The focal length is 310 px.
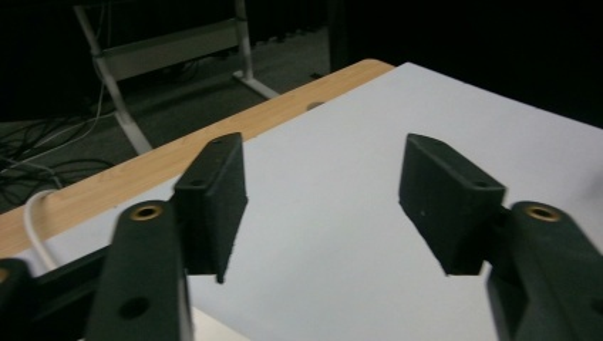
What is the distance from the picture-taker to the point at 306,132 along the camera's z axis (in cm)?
46.3

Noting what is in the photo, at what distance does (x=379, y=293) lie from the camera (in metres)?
0.284

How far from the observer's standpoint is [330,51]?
1563mm

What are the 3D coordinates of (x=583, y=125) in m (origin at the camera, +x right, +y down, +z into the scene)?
(0.440, -0.070, 0.478)

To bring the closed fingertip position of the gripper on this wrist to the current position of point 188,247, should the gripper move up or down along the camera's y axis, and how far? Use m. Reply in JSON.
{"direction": "down", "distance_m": 0.025}

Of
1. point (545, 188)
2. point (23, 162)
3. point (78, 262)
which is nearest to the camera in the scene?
point (78, 262)

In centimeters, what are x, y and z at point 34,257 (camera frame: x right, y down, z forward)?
(-26.2, 8.6, 30.1)

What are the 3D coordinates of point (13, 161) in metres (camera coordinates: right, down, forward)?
(-1.312, -0.043, 1.395)

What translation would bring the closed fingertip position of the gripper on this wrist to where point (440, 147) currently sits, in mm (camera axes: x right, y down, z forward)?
(40, -3, -9)

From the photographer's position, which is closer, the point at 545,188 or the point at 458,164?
the point at 458,164

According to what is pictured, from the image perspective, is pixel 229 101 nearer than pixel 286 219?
No

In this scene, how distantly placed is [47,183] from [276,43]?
1804 mm

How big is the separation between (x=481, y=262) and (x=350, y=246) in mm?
244

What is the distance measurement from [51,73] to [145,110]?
0.428 meters

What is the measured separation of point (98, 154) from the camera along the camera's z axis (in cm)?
145.6

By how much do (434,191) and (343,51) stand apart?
4.906ft

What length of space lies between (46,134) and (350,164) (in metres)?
1.801

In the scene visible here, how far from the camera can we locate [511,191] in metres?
0.379

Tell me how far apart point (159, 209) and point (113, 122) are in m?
1.856

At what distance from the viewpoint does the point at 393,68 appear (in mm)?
665

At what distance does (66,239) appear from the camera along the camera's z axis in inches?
12.55

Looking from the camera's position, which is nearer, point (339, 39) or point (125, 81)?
point (339, 39)

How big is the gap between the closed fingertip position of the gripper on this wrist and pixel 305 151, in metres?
0.325

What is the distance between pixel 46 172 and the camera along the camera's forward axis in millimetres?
1363

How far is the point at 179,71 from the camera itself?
78.60 inches

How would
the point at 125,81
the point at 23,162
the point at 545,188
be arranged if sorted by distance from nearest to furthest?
the point at 545,188, the point at 23,162, the point at 125,81

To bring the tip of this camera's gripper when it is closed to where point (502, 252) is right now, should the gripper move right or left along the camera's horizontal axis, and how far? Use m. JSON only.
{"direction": "right", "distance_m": 0.044}
